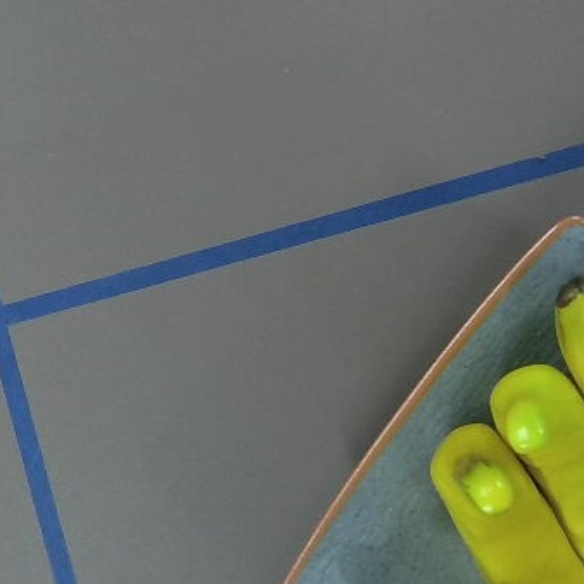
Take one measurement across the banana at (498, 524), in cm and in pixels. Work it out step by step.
True span ≈ 3.5 cm
Opposite edges: (467, 543), (543, 498)
Span in the image = √((543 − 467)² + (543 − 498)²) = 88 px
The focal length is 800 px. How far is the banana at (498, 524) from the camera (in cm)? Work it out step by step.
Depth = focal length × true span ÷ span in the image = 800 × 3.5 ÷ 88 = 31.8 cm
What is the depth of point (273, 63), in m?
0.379
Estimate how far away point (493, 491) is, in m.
0.296
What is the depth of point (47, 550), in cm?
38.8
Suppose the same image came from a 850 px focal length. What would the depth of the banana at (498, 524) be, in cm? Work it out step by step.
Depth = focal length × true span ÷ span in the image = 850 × 3.5 ÷ 88 = 33.8 cm
